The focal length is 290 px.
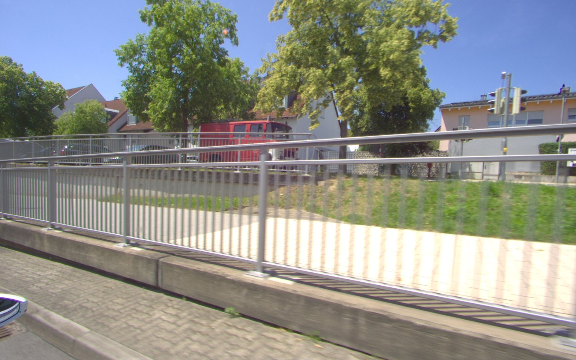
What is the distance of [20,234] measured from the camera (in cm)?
585

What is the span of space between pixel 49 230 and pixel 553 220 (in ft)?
30.4

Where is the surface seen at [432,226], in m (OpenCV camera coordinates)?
(2.77, 0.77, 5.67)

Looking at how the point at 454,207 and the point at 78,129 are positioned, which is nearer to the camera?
the point at 454,207

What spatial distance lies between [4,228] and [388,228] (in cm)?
802

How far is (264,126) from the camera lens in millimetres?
12793

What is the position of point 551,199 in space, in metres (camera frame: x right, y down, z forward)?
(5.91, 0.31, 6.61)

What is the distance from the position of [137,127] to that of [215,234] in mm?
48940

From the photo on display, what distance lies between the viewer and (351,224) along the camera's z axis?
622 centimetres

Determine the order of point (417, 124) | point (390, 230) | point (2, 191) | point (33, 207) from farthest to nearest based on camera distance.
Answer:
point (417, 124)
point (2, 191)
point (33, 207)
point (390, 230)

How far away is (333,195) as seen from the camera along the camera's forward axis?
8.11m

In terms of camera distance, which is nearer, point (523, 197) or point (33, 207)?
point (33, 207)

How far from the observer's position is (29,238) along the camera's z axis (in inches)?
220

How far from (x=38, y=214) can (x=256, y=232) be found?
4.38 m

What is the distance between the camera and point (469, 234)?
5150mm

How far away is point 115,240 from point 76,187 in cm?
116

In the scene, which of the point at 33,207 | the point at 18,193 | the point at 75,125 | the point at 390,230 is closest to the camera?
the point at 390,230

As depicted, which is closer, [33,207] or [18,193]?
[33,207]

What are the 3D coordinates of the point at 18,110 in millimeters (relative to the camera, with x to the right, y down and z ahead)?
(-18809, -4996, 20506)

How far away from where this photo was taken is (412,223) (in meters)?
5.85

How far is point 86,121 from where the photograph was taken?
138 ft

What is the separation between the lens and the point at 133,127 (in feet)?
157

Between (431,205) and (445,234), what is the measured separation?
1.76 m
